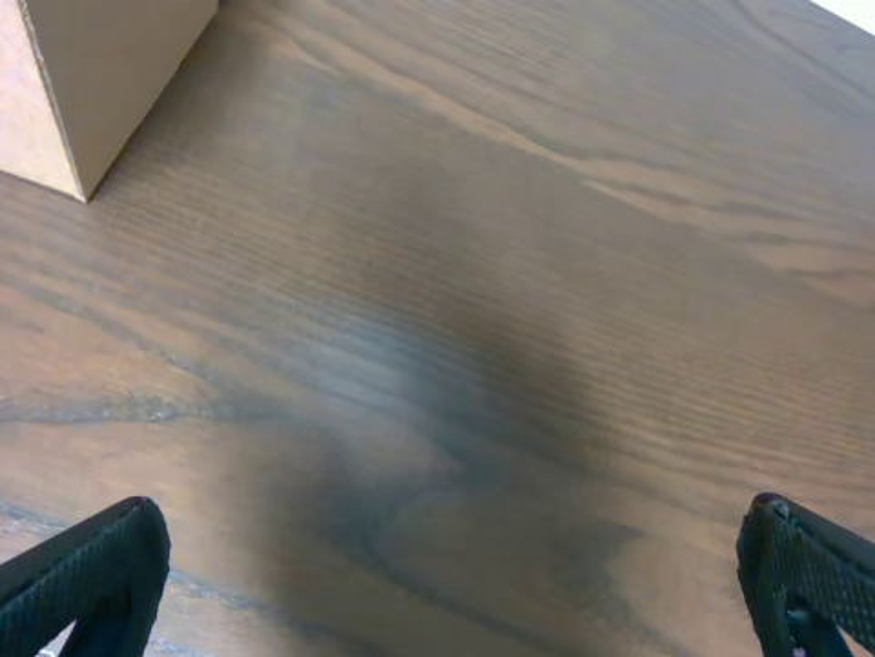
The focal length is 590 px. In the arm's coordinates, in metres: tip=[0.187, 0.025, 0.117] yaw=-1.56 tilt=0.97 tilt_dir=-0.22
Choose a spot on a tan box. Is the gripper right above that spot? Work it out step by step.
Tan box: at (20, 83)
Where the gripper would land: (326, 600)
Offset right in the picture ≈ -0.120 m
Offset up in the picture ≈ 0.140 m
Picture right, in the arm's axes = (cos(yaw), sin(yaw)) = (cos(-1.56), sin(-1.56)) = (0.011, -1.000)
Picture up, in the arm's axes = (-sin(yaw), cos(yaw)) = (1.000, 0.011)
Move = offset right × picture right + offset up × picture up = -0.120 × (0.011, -1.000) + 0.140 × (1.000, 0.011) = (0.139, 0.122) m
New position = tip + move = (0.187, 0.025) + (0.139, 0.122) = (0.326, 0.147) m
Distance to move = √(0.139² + 0.122²) = 0.185 m
Lined up (within 0.02 m)? 0.185 ≥ 0.02, so no
